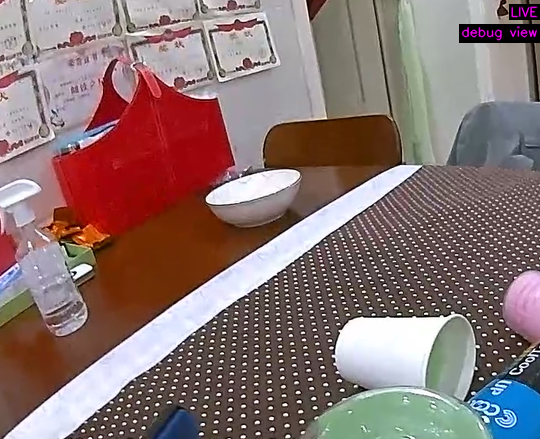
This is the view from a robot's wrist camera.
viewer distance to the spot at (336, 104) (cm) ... 272.0
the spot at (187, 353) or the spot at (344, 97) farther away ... spot at (344, 97)
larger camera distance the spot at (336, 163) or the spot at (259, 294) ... spot at (336, 163)
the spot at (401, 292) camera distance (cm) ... 45.7
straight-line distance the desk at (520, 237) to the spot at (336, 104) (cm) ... 233.2
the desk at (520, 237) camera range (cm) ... 50.8
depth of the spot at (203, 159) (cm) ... 111.6
